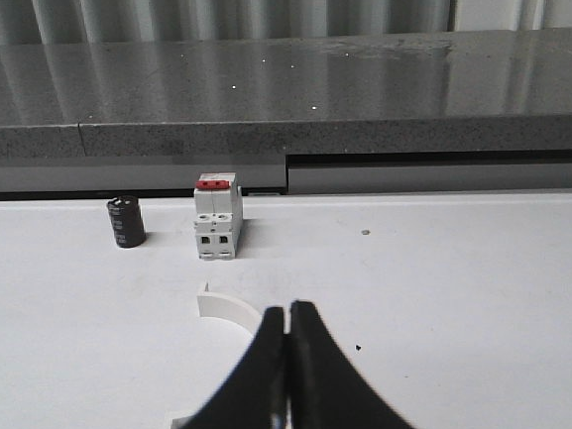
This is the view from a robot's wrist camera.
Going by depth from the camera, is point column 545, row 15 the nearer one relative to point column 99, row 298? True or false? False
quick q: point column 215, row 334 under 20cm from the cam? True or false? False
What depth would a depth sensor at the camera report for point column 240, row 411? 7.2cm
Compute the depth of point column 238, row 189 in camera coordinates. 49.3cm
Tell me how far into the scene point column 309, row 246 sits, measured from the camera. 49.0cm
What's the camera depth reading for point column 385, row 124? 53.1cm
